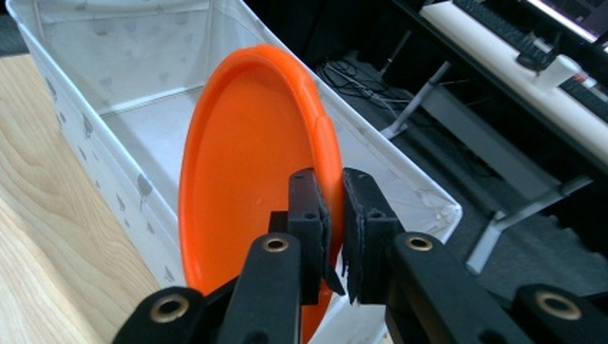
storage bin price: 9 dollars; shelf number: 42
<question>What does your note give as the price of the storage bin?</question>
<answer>9 dollars</answer>
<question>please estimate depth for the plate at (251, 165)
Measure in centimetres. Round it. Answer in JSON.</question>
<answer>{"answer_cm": 19}</answer>
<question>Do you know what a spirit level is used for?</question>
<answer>A spirit level is used to check whether a surface is perfectly horizontal or vertical.</answer>
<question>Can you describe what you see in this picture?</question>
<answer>My black gripper is holding an orange plate upright in front of an open white fabric bin, with a wooden surface on the left and a desk in the background.</answer>
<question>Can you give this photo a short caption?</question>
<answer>Orange plate held by a robot gripper</answer>
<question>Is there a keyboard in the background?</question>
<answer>Yes, there is.</answer>
